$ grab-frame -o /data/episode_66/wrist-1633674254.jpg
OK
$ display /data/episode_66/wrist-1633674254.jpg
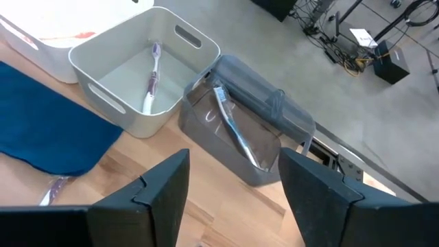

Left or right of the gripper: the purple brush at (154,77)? left
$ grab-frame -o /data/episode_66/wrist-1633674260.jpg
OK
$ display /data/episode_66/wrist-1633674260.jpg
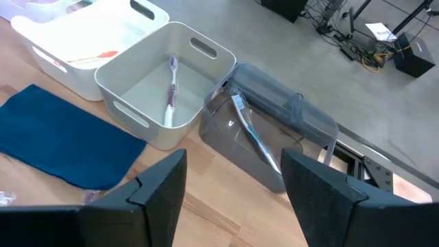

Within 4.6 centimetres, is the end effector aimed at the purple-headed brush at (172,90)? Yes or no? no
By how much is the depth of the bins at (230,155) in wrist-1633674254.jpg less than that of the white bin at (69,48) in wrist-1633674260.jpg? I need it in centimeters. 6.0 centimetres
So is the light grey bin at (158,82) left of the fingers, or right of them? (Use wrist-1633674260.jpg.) left
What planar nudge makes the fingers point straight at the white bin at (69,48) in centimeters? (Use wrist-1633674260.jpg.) left by 27.1 centimetres; up by 4.0 centimetres
